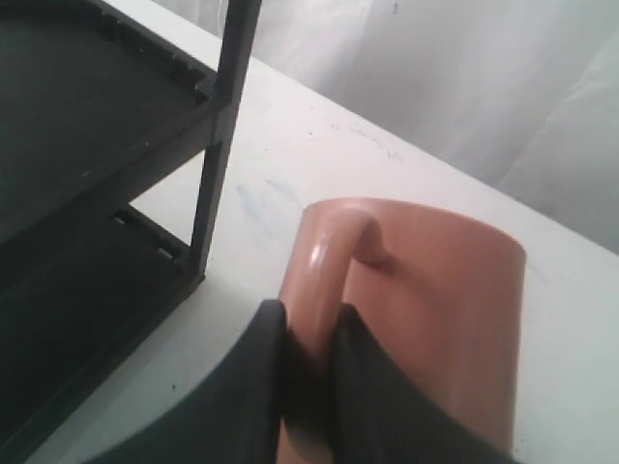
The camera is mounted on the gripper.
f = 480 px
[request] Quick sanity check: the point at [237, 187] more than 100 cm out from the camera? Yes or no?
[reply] no
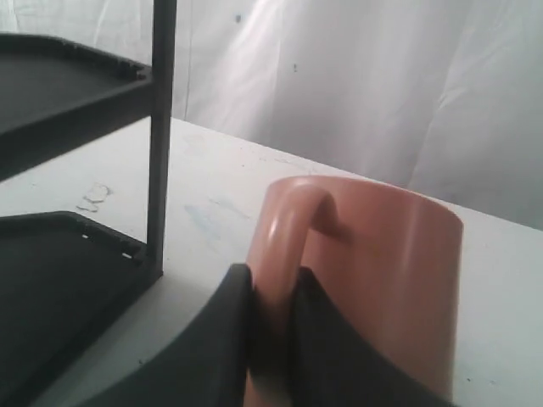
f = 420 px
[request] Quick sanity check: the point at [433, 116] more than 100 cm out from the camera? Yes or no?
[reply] no
